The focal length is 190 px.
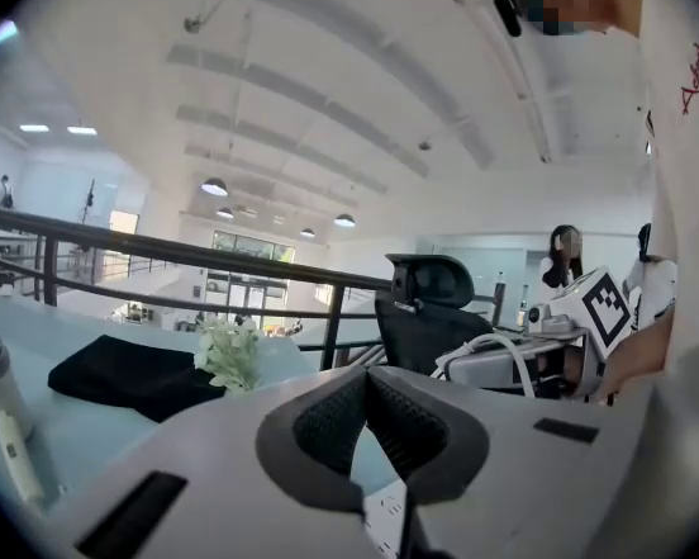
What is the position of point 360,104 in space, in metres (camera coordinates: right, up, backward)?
(0.128, 2.934, -2.503)

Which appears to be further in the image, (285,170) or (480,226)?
(285,170)

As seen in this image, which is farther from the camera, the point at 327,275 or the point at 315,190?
the point at 315,190

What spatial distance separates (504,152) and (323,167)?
13.203 feet

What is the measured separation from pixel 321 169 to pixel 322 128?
1.402 meters

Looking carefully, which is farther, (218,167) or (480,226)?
(218,167)

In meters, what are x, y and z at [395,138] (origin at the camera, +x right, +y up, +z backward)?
(0.887, 2.816, -3.204)

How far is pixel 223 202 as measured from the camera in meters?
5.293

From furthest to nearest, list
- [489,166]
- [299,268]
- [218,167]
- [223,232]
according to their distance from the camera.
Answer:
[223,232], [218,167], [489,166], [299,268]

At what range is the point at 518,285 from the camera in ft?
11.557

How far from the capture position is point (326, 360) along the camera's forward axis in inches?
40.17

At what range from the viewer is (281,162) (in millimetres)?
4494

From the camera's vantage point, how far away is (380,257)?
515.7 centimetres

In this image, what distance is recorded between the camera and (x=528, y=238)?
3064 mm

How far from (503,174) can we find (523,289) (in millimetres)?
2662

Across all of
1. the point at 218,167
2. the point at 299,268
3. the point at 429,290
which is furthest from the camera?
the point at 218,167

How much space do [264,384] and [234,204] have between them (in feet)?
22.145

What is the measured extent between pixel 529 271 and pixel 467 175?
2.726 m

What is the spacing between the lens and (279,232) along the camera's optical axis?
21.133 feet

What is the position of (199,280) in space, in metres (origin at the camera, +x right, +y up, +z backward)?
(-4.833, -0.085, -5.378)

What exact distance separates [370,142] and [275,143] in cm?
215.7

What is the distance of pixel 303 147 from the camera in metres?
3.923

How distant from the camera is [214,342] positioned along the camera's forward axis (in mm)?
362
